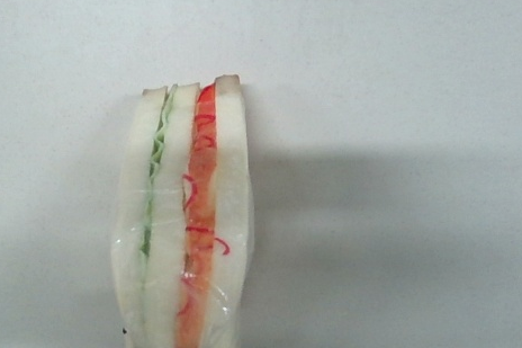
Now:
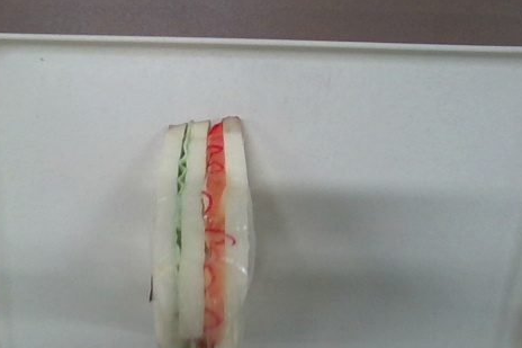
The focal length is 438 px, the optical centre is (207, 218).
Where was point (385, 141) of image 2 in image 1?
[431, 70]
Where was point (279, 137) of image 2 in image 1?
[294, 74]
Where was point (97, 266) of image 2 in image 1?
[73, 254]
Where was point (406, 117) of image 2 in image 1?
[459, 36]
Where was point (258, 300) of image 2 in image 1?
[275, 283]
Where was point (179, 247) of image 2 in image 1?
moved
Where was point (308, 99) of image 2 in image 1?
[330, 20]
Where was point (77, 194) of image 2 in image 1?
[39, 164]
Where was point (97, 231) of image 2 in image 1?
[69, 210]
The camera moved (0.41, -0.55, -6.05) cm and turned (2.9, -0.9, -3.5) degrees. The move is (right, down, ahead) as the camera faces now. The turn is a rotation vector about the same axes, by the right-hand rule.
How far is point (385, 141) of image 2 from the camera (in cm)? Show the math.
In image 1: (431, 70)
Lens distortion: small
With the camera's turn undone = (431, 70) rotated by (-2.9, 0.9, 3.5) degrees = (444, 107)
Disparity in x = 444 - 385 = 59 px
Pixels from centre = 444 - 207 = 237 px
Depth = (focal length · move right - pixels from centre · move ahead) / disparity = (438 · 0.41 - 237 · (-6.05)) / 59 = (179.58 - (-1433.85)) / 59 = 1613.43 / 59 = 27.3 cm
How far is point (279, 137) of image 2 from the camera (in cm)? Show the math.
In image 1: (294, 74)
Lens distortion: small
With the camera's turn undone = (294, 74) rotated by (-2.9, 0.9, 3.5) degrees = (308, 103)
Disparity in y = 103 - 137 = -34 px
Pixels from centre = 103 - 218 = -115 px
Depth = (focal length · move down - pixels from centre · move ahead) / disparity = (438 · (-0.55) - (-115) · (-6.05)) / (-34) = (-240.9 - 695.75) / (-34) = -936.65 / (-34) = 27.5 cm
